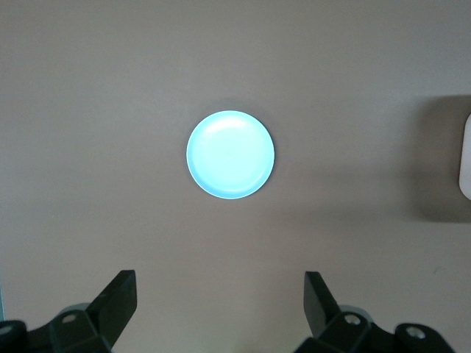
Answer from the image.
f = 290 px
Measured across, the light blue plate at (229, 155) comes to 18.7 cm.
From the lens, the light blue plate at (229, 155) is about 61.2 cm away.
